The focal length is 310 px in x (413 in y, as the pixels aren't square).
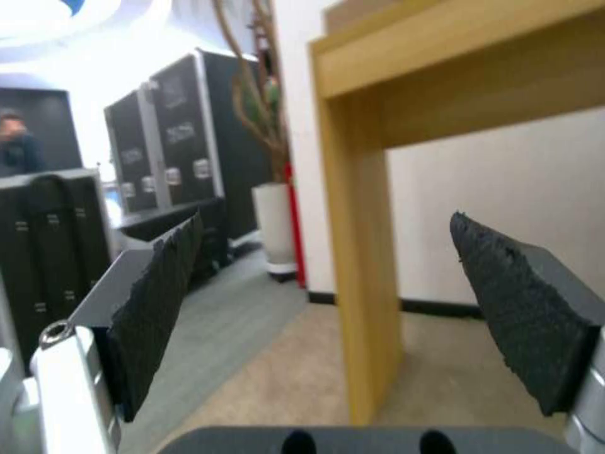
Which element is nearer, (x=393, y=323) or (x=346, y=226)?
(x=346, y=226)

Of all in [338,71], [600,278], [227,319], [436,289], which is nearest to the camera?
[338,71]

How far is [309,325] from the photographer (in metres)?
1.44

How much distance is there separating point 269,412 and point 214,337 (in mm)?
655

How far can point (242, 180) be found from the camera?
8.734 feet

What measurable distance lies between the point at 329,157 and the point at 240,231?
204.3 centimetres

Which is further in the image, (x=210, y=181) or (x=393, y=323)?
(x=210, y=181)

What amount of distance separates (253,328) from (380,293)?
0.81 meters

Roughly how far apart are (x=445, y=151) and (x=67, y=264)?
61.06 inches

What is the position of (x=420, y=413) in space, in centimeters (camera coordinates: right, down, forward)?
(33.0, 39.6, 85.4)

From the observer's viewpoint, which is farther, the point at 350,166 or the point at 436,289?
the point at 436,289

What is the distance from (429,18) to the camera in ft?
1.75

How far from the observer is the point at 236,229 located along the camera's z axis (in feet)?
8.57

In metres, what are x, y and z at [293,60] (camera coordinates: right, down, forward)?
(-0.047, -0.585, 1.431)

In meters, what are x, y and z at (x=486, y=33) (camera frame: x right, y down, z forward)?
(0.298, -0.236, 0.493)

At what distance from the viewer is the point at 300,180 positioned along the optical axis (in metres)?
1.54

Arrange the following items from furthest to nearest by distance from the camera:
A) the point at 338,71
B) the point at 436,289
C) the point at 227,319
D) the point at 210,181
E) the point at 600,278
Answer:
the point at 210,181 → the point at 227,319 → the point at 436,289 → the point at 600,278 → the point at 338,71

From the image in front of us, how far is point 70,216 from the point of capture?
1.25 m

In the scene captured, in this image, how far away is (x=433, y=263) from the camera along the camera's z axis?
1.25 m

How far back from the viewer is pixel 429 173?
47.17 inches

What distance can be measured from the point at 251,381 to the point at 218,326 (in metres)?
0.55

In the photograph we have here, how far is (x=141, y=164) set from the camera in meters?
2.56

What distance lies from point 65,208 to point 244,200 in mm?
1519
